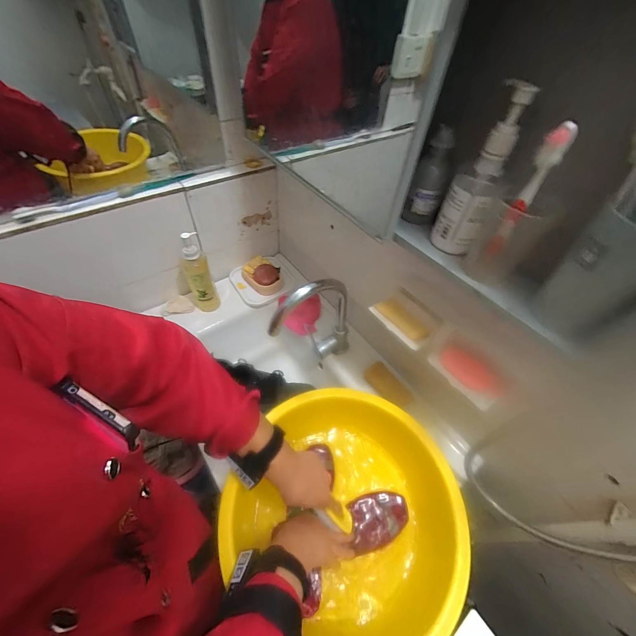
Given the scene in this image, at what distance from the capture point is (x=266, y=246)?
0.916 meters

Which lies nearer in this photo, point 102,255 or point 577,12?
point 577,12

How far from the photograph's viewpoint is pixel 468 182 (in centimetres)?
33.7

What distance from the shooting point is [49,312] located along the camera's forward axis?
224 millimetres

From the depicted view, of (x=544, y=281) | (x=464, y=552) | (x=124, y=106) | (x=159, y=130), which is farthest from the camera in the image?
(x=124, y=106)

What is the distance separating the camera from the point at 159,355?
311 mm

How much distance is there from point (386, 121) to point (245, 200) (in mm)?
586

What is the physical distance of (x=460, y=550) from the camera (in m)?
0.432

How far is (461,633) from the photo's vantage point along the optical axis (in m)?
0.413

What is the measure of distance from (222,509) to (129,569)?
0.773 ft

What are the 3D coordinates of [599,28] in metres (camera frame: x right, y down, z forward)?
(0.352, -0.362, 0.359)

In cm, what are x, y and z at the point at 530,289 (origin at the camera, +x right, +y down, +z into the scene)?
(25.4, -3.4, 34.3)

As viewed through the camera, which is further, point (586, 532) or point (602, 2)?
point (586, 532)

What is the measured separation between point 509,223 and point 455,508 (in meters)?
0.441

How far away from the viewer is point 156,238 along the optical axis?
2.091ft

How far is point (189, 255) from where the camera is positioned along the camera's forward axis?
68.1 centimetres

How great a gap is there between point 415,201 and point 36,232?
2.252 feet

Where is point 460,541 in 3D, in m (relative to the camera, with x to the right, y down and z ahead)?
(0.218, 0.341, 0.438)

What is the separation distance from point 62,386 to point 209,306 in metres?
0.583

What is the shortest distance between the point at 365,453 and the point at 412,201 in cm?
49.6

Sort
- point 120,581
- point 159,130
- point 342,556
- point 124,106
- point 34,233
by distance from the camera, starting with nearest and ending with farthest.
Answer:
point 120,581
point 342,556
point 34,233
point 159,130
point 124,106

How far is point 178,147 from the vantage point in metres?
1.174

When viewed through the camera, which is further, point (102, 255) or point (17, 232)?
point (102, 255)
